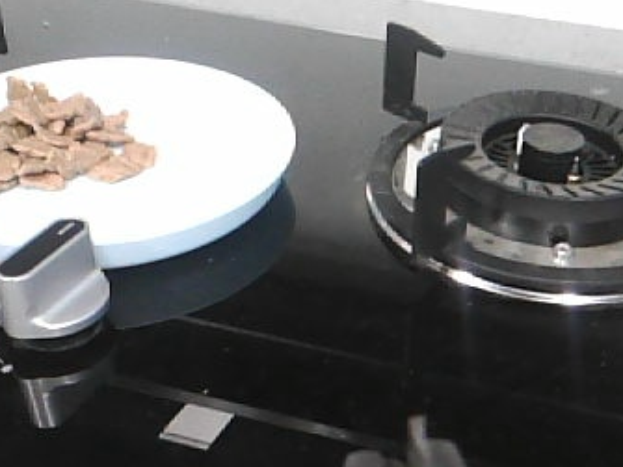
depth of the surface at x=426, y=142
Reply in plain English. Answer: About 18.8 in from the camera.
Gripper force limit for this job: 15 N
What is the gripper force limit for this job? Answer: 15 N
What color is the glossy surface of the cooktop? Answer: Black
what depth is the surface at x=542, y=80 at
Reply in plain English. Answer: 22.8 in from the camera.
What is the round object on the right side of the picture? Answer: A gas stove burner
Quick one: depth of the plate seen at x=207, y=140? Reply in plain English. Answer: Close to 19.2 in.
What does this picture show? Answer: A white plate holding brown pieces of what looks like cooked meat sits on a black gas cooktop, with a silver control knob in front of it and a burner to the right.
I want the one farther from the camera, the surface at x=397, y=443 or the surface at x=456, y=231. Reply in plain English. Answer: The surface at x=456, y=231, I'd say.
